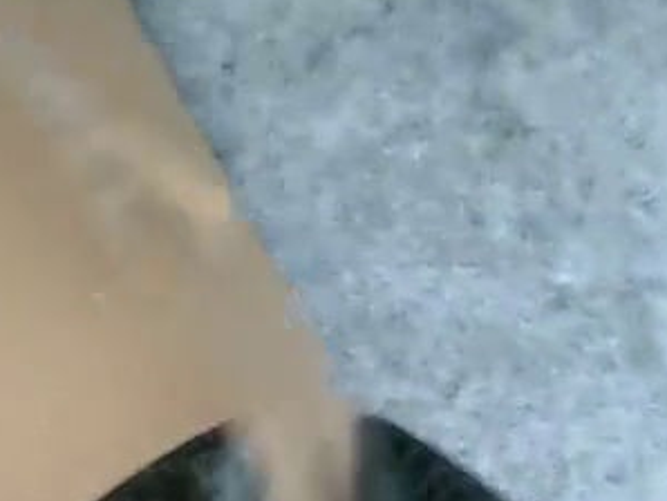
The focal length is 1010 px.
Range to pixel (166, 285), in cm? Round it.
15 centimeters.

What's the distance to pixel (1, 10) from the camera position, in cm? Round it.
15 centimeters.

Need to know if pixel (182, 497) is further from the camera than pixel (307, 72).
No.

